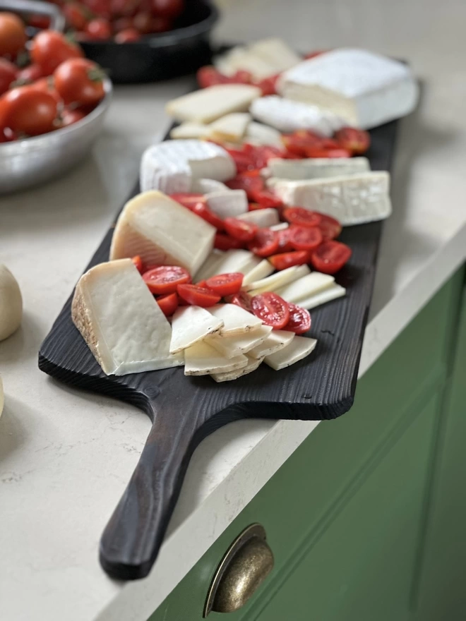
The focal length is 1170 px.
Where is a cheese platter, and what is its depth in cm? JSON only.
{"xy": [225, 299], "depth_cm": 89.1}
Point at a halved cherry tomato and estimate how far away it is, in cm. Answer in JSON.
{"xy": [165, 279], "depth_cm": 89.4}
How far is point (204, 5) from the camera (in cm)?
136.5
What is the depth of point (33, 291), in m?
0.944
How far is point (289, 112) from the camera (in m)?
1.172
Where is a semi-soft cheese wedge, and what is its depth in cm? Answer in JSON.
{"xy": [341, 196], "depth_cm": 101.3}
